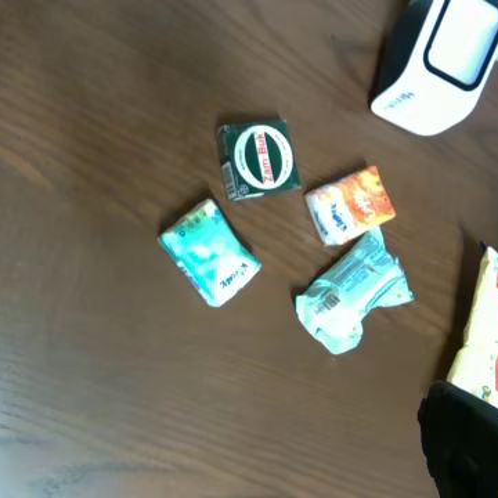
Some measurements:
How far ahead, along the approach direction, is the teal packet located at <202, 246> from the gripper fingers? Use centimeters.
25.0 centimetres
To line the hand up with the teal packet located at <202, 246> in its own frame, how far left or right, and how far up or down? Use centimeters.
right 0.2 centimetres, down 8.2 centimetres
